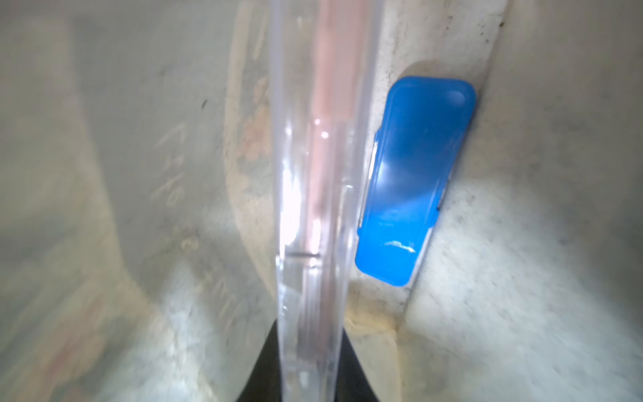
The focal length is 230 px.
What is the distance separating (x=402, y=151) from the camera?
0.154 m

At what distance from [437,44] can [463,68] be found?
2.0cm

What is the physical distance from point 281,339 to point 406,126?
13.6 centimetres

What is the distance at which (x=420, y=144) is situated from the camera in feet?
0.489

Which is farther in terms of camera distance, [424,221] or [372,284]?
[372,284]

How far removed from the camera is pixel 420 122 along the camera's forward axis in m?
0.145

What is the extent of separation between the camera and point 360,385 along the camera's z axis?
0.200ft

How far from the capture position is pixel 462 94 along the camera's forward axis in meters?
0.132

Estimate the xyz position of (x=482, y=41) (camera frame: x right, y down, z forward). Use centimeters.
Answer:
(9.4, -8.2, 12.4)

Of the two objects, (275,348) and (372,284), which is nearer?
(275,348)

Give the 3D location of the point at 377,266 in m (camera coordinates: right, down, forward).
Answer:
(0.056, 0.053, 0.194)

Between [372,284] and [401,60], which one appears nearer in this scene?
[401,60]

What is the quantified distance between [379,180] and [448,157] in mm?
46

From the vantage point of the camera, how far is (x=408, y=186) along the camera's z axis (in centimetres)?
16.2

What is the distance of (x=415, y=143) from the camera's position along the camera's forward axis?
150 millimetres

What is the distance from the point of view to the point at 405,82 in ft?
0.459

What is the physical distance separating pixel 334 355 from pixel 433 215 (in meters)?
0.124

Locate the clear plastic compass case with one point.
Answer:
(313,209)
